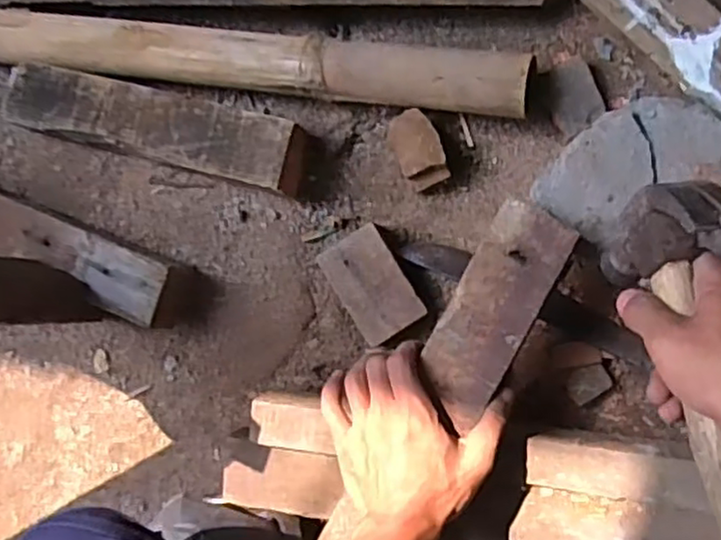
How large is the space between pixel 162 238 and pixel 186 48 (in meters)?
0.17

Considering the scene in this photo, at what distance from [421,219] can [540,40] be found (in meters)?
0.18

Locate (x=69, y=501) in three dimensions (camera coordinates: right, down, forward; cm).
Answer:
(-28.1, 23.1, 71.7)

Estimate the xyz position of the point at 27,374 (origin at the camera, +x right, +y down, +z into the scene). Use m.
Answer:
(-0.326, 0.108, 0.745)

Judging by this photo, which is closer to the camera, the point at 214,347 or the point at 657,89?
the point at 657,89

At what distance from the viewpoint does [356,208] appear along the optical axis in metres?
0.66

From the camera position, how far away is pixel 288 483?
0.61 metres

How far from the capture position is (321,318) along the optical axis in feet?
2.17

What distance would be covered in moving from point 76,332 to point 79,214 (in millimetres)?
114

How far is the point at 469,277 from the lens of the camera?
1.654 feet

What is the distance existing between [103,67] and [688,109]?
51.9cm

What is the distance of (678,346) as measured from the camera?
33.5 cm

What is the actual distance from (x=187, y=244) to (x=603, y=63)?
0.41 metres

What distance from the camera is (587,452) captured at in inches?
20.00

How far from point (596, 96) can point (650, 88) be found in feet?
0.15

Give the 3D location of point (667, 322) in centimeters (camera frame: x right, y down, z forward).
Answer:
(16.3, 2.8, 35.0)

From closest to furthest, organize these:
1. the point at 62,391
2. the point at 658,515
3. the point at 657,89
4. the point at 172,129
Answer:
1. the point at 658,515
2. the point at 657,89
3. the point at 172,129
4. the point at 62,391

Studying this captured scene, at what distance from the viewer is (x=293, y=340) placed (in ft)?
2.17

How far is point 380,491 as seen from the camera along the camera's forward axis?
481 millimetres

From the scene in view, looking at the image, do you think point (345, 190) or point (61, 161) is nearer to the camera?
point (345, 190)

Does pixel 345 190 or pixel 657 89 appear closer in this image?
pixel 657 89

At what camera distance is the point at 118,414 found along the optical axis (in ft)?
2.31

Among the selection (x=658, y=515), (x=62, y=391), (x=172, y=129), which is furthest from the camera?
(x=62, y=391)
